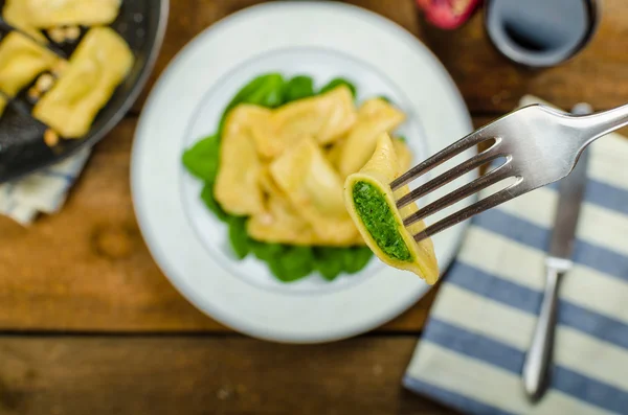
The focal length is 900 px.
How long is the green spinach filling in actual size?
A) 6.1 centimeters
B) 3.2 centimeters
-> B
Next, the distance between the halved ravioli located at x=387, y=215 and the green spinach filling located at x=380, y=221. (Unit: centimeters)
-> 0.4 centimeters
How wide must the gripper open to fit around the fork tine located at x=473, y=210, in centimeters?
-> 0.3 centimeters
